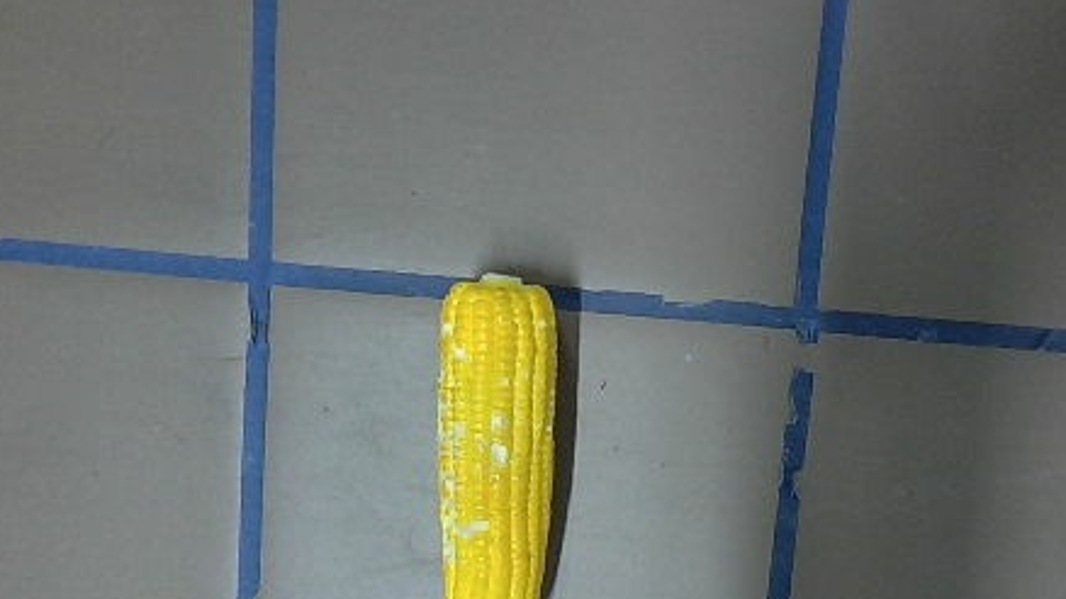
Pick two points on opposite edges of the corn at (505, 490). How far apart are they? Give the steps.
Real size ≈ 4.6 cm
Endpoints: (441, 489), (550, 492)
Size in the image = sqrt((550 - 441)^2 + (492 - 489)^2) = 109 px
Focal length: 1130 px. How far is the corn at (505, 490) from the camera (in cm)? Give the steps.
Depth = focal length * real size / size in the image = 1130 * 4.6 / 109 = 47.7 cm
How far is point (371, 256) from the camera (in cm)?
48.7
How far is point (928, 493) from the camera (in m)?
0.496
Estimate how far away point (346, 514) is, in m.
0.506
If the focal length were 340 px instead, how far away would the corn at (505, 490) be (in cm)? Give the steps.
Depth = focal length * real size / size in the image = 340 * 4.6 / 109 = 14.3 cm
